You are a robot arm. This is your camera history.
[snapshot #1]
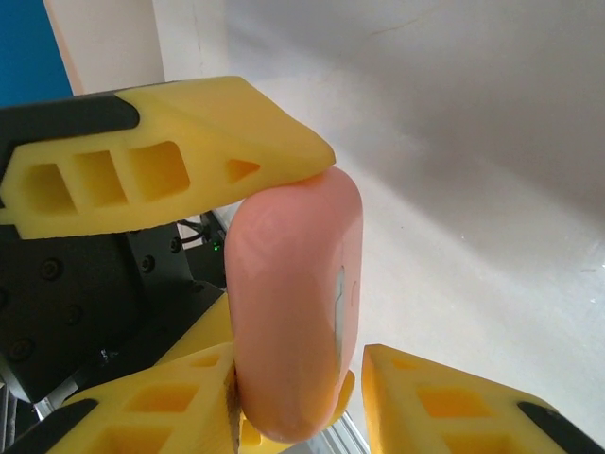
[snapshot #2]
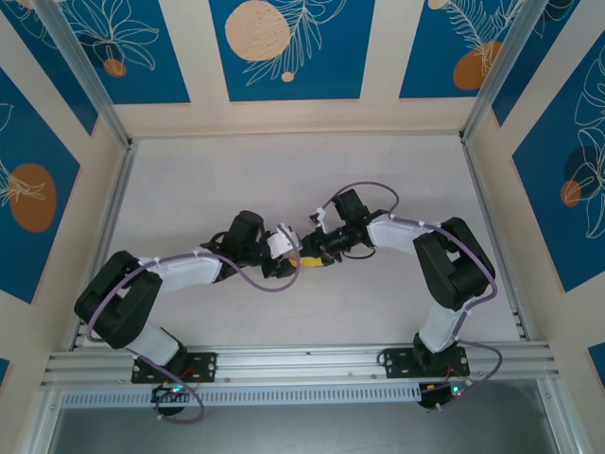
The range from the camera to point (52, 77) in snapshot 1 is 21.0 inches.
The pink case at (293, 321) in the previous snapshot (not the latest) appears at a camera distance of 2.6 inches.
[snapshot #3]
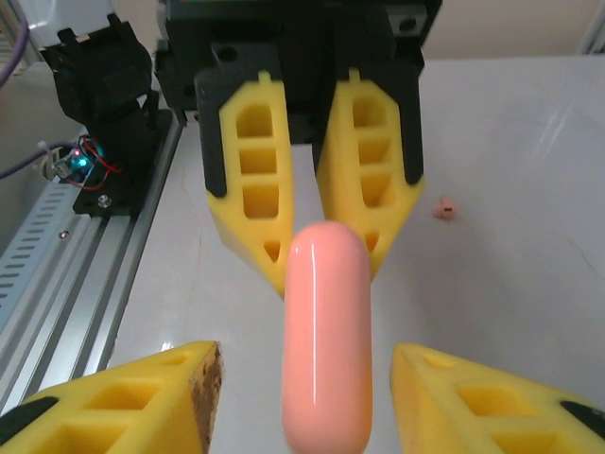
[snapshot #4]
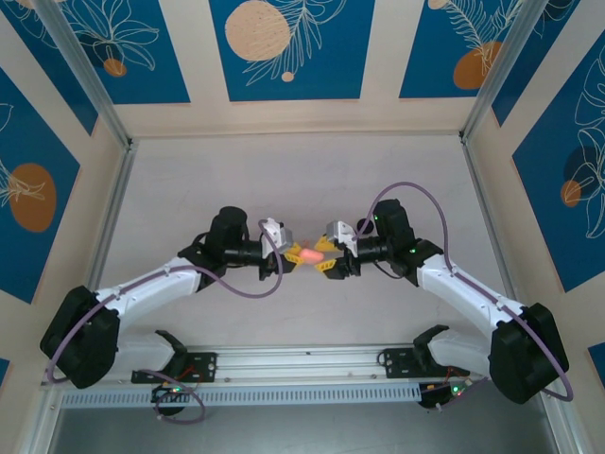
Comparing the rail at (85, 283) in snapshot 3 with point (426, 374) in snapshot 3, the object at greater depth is the rail at (85, 283) in snapshot 3.
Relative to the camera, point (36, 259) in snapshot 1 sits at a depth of 3.9 inches.
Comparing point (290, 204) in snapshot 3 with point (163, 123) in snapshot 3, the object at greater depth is point (163, 123) in snapshot 3.
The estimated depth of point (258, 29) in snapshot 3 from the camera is 4.7 inches.
